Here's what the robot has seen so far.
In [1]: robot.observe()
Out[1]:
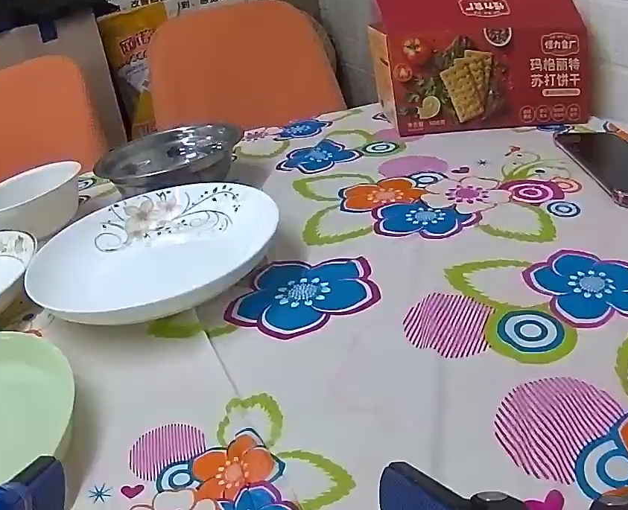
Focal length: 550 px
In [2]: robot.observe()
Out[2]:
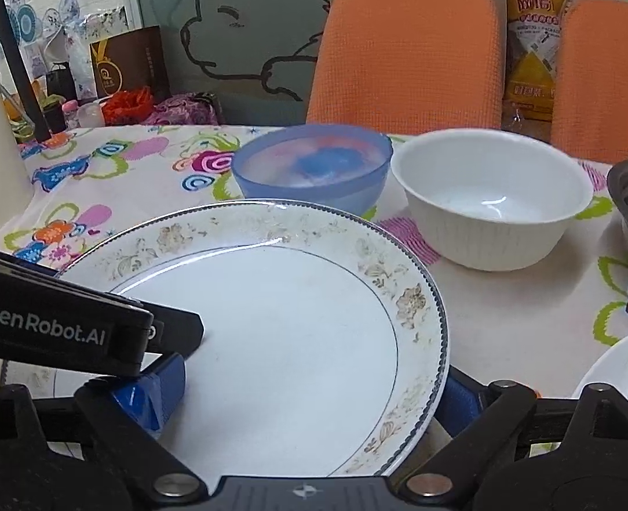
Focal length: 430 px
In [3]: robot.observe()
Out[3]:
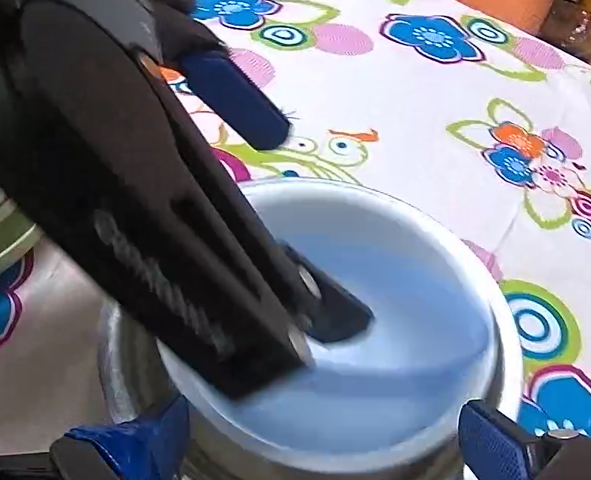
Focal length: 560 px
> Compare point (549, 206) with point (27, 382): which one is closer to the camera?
point (27, 382)
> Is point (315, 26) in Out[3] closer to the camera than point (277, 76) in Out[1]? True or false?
true
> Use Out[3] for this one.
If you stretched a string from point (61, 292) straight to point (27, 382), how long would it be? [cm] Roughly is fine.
~5 centimetres
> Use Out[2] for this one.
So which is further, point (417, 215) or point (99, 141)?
point (99, 141)
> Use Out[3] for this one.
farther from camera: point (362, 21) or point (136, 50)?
point (362, 21)
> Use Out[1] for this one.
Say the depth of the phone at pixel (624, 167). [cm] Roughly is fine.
~43 centimetres
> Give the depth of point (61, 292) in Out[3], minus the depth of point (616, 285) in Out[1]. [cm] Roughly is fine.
-6 centimetres
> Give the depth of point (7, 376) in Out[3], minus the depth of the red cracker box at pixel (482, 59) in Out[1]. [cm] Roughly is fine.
-33 centimetres
